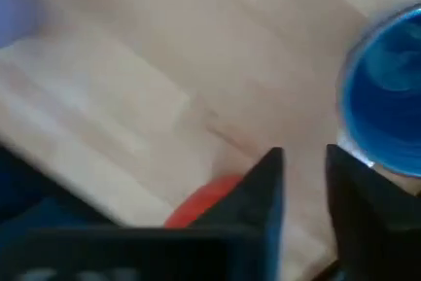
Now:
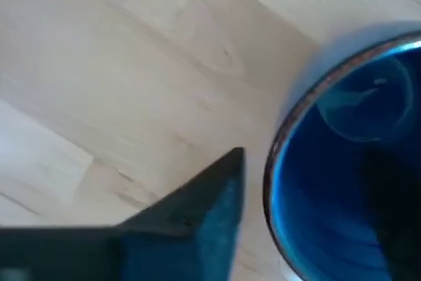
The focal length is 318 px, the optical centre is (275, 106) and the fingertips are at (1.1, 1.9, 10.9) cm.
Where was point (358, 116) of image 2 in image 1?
[394, 72]
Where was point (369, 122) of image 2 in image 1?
[402, 77]
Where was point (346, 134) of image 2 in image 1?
[386, 86]
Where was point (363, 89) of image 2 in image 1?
[399, 51]
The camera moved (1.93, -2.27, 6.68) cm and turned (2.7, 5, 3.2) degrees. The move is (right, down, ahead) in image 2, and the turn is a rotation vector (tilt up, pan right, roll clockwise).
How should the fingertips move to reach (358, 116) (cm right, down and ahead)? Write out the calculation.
Same point in image 1: (394, 72)
Lens distortion: small
Corrected for the turn = (394, 72) rotated by (-2.7, -5, -3.2) degrees = (361, 82)
Disparity in y = 82 - 116 = -34 px
Pixels from centre = 82 - 106 = -24 px
Depth = (focal length · move down - pixels from centre · move ahead) / disparity = (318 · (-2.27) - (-24) · 6.68) / (-34) = (-721.86 - (-160.32)) / (-34) = -561.54 / (-34) = 16.5 cm
Right of the camera = (x - centre x) · depth / focal length = (358 - 275) · 16.5 / 318 = 4.3 cm
Down from the camera = (y - centre y) · depth / focal length = (116 - 106) · 16.5 / 318 = 0.5 cm
From the fingertips = (right, down, depth) - fingertips = (4.3, 0.5, 16.5) - (1.1, 1.9, 10.9) = (3.2, -1.4, 5.6) cm
Between the fingers? no
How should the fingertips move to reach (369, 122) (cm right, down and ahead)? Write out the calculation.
Same point in image 1: (402, 77)
Lens distortion: small
Corrected for the turn = (402, 77) rotated by (-2.7, -5, -3.2) degrees = (369, 87)
Disparity in y = 87 - 122 = -35 px
Pixels from centre = 87 - 106 = -19 px
Depth = (focal length · move down - pixels from centre · move ahead) / disparity = (318 · (-2.27) - (-19) · 6.68) / (-35) = (-721.86 - (-126.92)) / (-35) = -594.94 / (-35) = 17.0 cm
Right of the camera = (x - centre x) · depth / focal length = (369 - 275) · 17.0 / 318 = 5.0 cm
Down from the camera = (y - centre y) · depth / focal length = (122 - 106) · 17.0 / 318 = 0.9 cm
From the fingertips = (right, down, depth) - fingertips = (5.0, 0.9, 17.0) - (1.1, 1.9, 10.9) = (3.9, -1.0, 6.1) cm
Between the fingers? no
